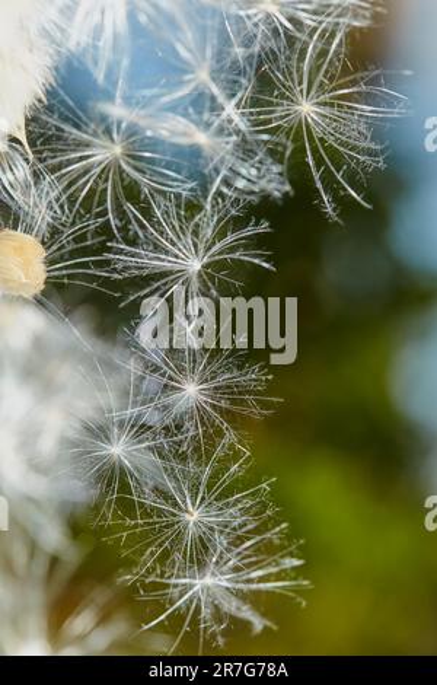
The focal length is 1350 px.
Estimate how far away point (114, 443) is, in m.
0.12
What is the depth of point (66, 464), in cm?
11.8
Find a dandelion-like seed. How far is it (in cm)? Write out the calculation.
Location: (328, 114)
Edge pixels: (302, 41), (367, 207)
Size in the image = √((367 - 302)² + (207 - 41)²) = 178 px
True size ≈ 1.5 cm
Depth = focal length · true size / size in the image = 1350 · 1.5 / 178 = 11.4 cm
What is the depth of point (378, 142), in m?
0.11
